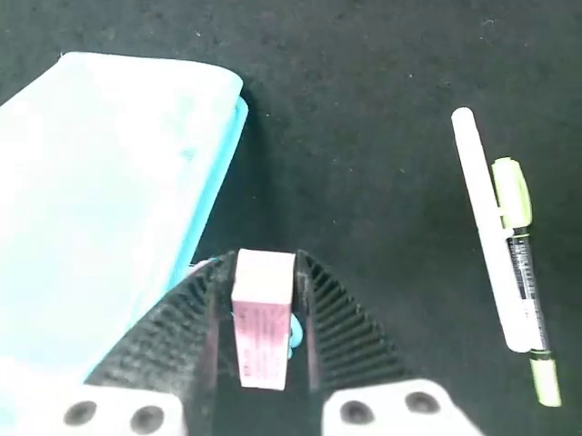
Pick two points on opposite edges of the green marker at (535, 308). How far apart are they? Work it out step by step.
Actual span ≈ 14.1 cm
Opposite edges: (505, 157), (555, 406)
Span in the image = √((555 - 505)² + (406 - 157)²) = 254 px
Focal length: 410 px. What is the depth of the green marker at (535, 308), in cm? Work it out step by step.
Depth = focal length × actual span / span in the image = 410 × 14.1 / 254 = 22.8 cm
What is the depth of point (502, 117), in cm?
24.5
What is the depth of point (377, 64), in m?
0.256
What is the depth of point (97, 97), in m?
0.274
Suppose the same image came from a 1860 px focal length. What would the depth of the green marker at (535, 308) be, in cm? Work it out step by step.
Depth = focal length × actual span / span in the image = 1860 × 14.1 / 254 = 103.3 cm
